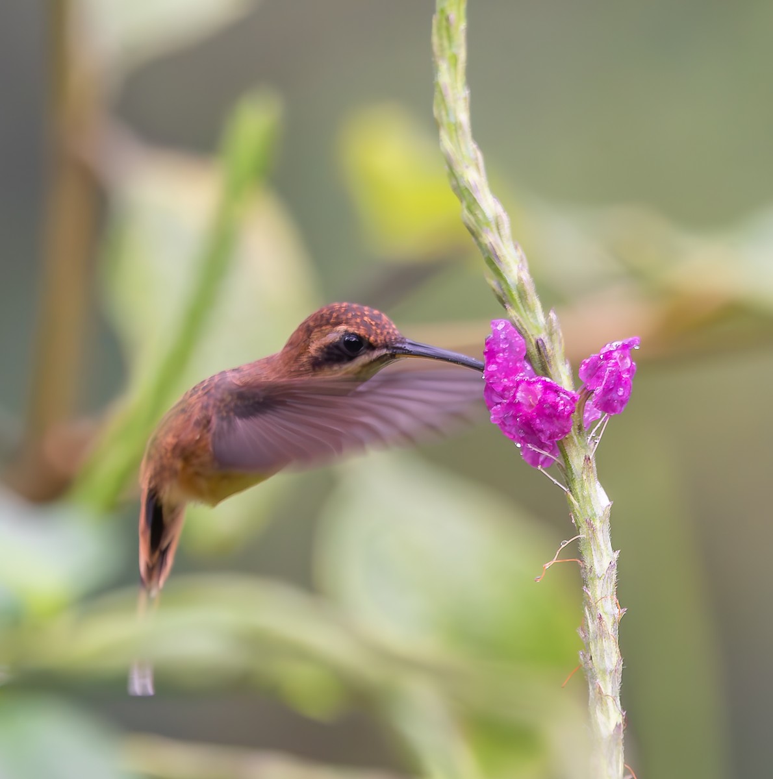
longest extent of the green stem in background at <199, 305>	9 cm
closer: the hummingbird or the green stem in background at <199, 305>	the hummingbird
